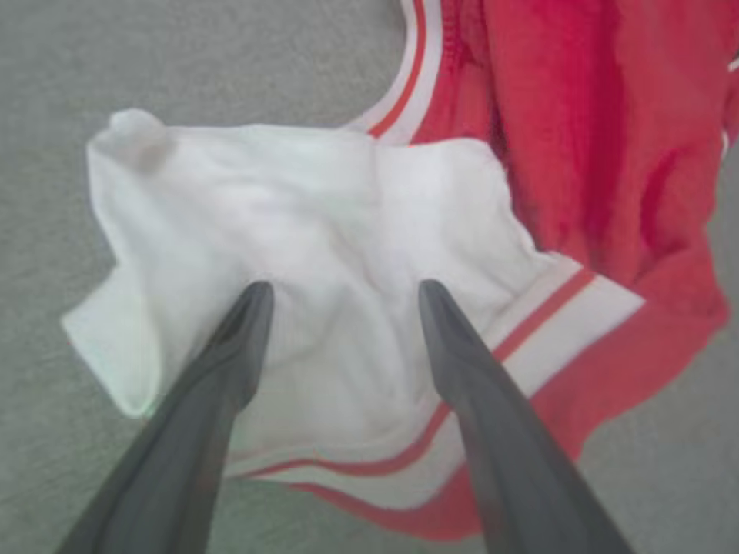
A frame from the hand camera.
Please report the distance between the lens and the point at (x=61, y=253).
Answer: About 116 mm
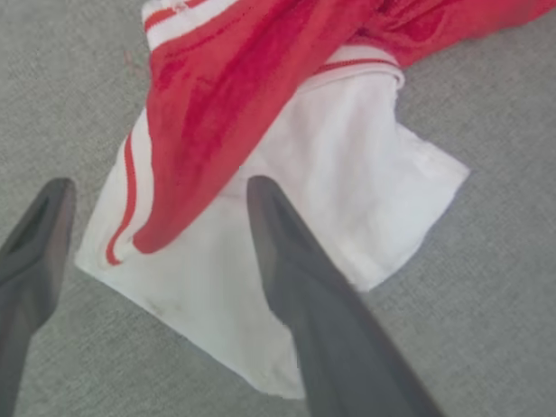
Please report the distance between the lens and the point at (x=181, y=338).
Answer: About 165 mm
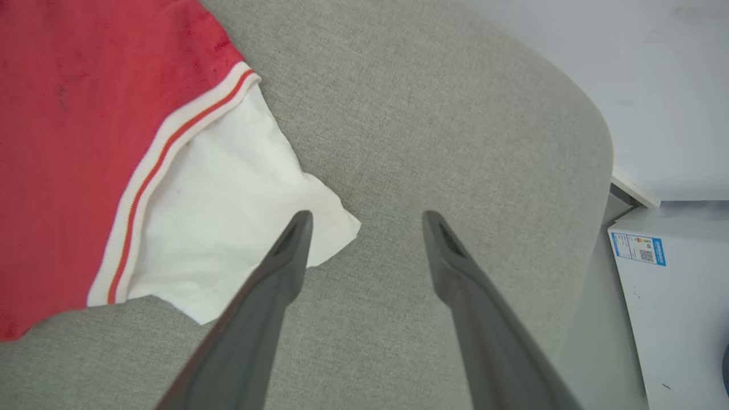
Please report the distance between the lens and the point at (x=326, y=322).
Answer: About 190 mm
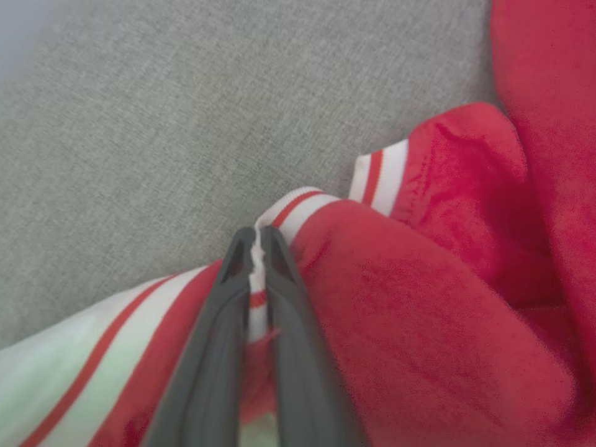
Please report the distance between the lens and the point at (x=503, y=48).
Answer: About 116 mm
